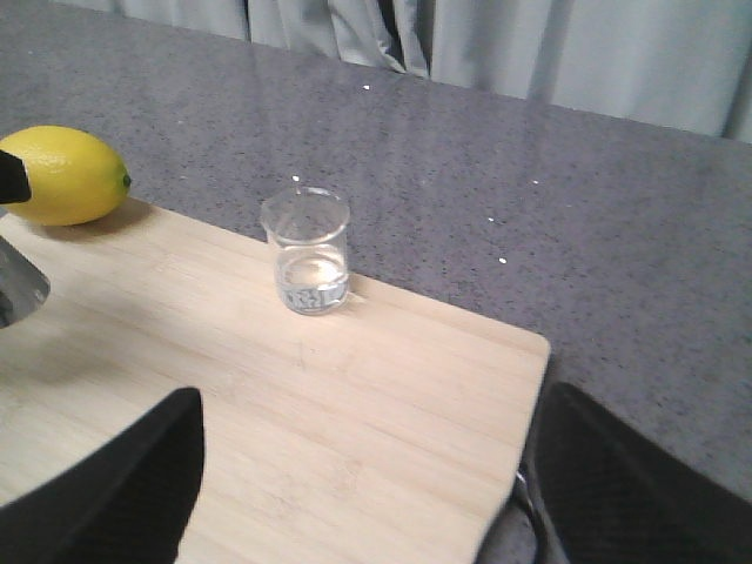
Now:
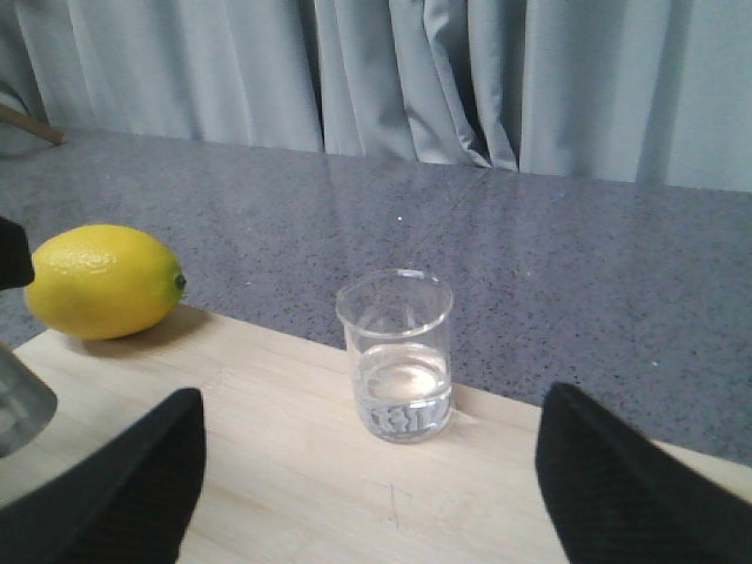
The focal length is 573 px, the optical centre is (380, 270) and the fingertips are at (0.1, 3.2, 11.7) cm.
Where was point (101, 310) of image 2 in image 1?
[59, 204]
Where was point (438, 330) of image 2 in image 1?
[339, 237]
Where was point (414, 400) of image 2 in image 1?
[319, 285]
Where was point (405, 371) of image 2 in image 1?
[314, 264]
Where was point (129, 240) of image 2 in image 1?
[80, 143]
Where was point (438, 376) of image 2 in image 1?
[338, 268]
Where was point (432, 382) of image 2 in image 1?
[334, 272]
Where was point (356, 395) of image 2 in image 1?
[276, 280]
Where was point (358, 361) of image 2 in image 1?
[278, 255]
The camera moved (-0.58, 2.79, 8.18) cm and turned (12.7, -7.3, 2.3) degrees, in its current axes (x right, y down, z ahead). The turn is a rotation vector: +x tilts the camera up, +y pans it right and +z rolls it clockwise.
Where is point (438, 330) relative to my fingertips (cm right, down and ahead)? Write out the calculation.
In image 1: (339, 237)
Lens distortion: small
Corrected for the turn = (339, 237) rotated by (-12.7, 7.3, -2.3) degrees = (414, 365)
Parallax in y = 365 - 330 = 35 px
Pixels from centre = 365 - 270 = 95 px
Depth = (focal length × move down - pixels from centre × move ahead) / parallax = (573 × 2.79 - 95 × 8.18) / 35 = (1598.67 - 777.1) / 35 = 821.57 / 35 = 23.5 cm
Right of the camera = (x - centre x) × depth / focal length = (438 - 380) × 23.5 / 573 = 2.4 cm
Down from the camera = (y - centre y) × depth / focal length = (330 - 270) × 23.5 / 573 = 2.5 cm
Offset = (right, down, depth) - fingertips = (2.4, 2.5, 23.5) - (0.1, 3.2, 11.7) = (2.3, -0.7, 11.8) cm
Is that point where the fingertips would close? no
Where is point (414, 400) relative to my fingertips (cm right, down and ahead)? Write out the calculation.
In image 1: (319, 285)
Lens distortion: small
Corrected for the turn = (319, 285) rotated by (-12.7, 7.3, -2.3) degrees = (395, 416)
Parallax in x = 395 - 414 = -19 px
Pixels from centre = 395 - 380 = 15 px
Depth = (focal length × move right - pixels from centre × move ahead) / parallax = (573 × (-0.58) - 15 × 8.18) / (-19) = (-332.34 - 122.7) / (-19) = -455.04 / (-19) = 23.9 cm
Right of the camera = (x - centre x) × depth / focal length = (414 - 380) × 23.9 / 573 = 1.4 cm
Down from the camera = (y - centre y) × depth / focal length = (400 - 270) × 23.9 / 573 = 5.4 cm
Offset = (right, down, depth) - fingertips = (1.4, 5.4, 23.9) - (0.1, 3.2, 11.7) = (1.3, 2.2, 12.2) cm
Is that point where the fingertips would close? no
